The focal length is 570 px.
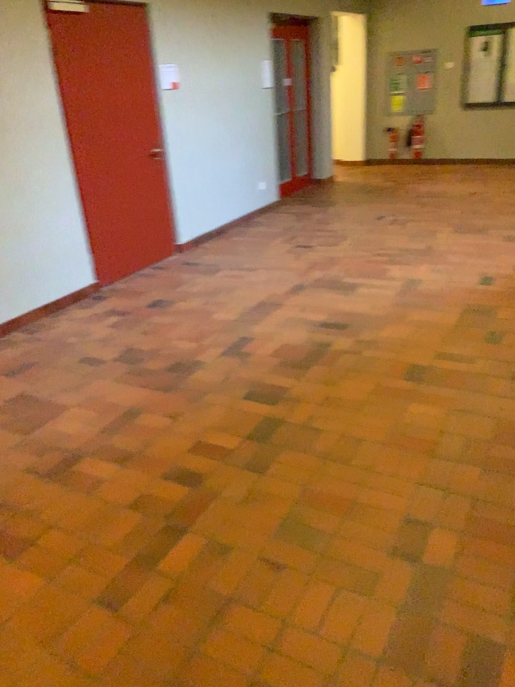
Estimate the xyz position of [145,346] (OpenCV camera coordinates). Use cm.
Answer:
(-73, 7, 372)

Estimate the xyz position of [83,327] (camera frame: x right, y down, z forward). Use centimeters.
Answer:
(-123, -6, 407)

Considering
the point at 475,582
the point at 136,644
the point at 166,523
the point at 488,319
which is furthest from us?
the point at 488,319

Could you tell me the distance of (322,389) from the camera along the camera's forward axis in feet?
10.0

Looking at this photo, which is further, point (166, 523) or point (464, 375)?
point (464, 375)

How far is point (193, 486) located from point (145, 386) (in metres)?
0.96

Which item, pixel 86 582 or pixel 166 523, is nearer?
pixel 86 582

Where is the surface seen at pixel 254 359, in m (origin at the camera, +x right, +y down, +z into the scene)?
(-0.01, 0.14, 3.43)

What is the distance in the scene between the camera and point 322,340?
360cm

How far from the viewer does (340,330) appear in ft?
12.2

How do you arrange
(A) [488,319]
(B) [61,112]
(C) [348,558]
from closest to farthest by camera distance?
(C) [348,558] → (A) [488,319] → (B) [61,112]

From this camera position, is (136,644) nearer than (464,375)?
Yes

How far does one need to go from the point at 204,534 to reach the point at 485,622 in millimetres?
990

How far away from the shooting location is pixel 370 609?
179 centimetres

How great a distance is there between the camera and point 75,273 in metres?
4.66

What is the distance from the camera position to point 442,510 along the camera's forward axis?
7.13 ft

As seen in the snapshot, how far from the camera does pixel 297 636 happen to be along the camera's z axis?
172 centimetres

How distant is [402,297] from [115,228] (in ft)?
8.24

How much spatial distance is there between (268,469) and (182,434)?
512 mm

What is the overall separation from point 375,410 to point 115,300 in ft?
8.16

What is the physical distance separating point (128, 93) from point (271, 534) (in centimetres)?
405

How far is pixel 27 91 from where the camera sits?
158 inches

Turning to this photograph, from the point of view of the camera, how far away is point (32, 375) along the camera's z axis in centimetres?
345
